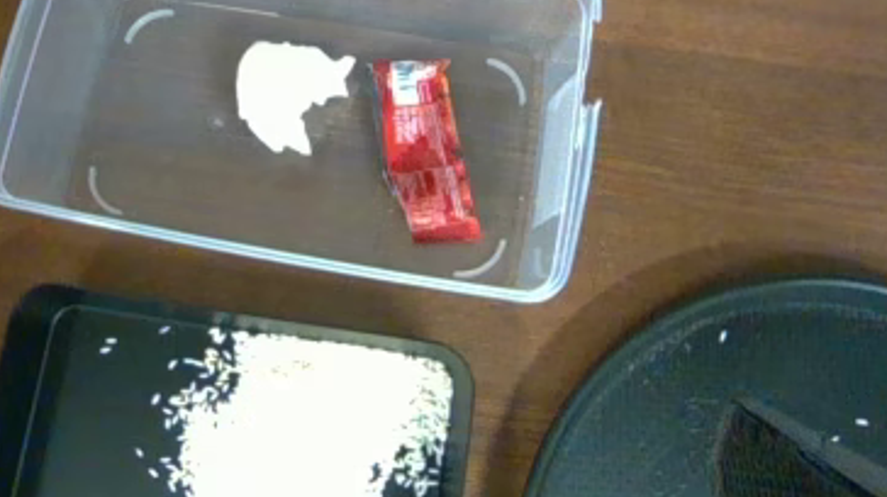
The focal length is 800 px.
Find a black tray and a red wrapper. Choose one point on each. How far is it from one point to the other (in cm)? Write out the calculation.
Black tray: pixel (59, 478), depth ≈ 47.0 cm
Red wrapper: pixel (422, 152), depth ≈ 50.0 cm
Difference in the image plane ≈ 29.4 cm
Depth difference = 50.0 − 47.0 = 3.0 cm
Distance = √(difference in the image plane² + depth difference²) = √(29.4² + 3.0²) = 29.6 cm
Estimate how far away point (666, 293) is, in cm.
48.3
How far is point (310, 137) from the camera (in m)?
0.520
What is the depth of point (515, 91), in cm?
52.0
